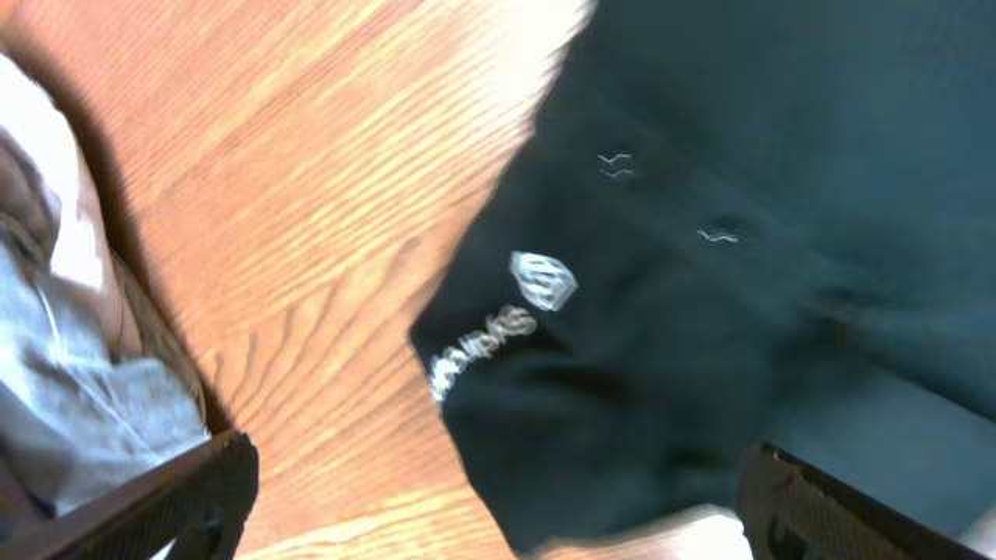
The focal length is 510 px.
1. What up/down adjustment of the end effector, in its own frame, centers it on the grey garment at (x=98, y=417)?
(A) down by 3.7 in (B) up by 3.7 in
(A)
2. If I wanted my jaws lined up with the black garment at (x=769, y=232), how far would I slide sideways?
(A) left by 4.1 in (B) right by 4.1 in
(B)
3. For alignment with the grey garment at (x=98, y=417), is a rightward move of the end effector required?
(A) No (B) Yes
(A)
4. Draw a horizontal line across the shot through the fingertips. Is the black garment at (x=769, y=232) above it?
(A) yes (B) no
(A)
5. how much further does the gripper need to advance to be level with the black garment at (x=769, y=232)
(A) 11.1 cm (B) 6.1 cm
(A)
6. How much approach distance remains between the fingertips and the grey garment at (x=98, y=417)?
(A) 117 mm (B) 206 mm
(A)
